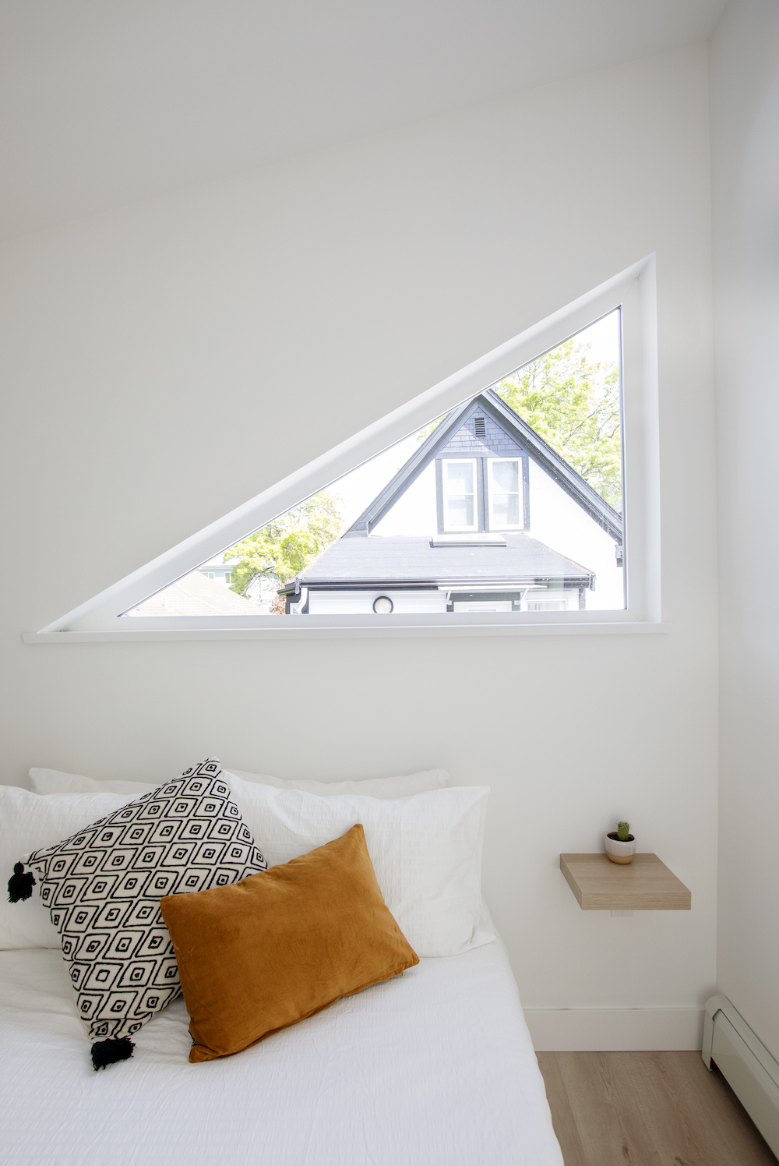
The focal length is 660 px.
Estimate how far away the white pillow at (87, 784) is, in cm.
187.2
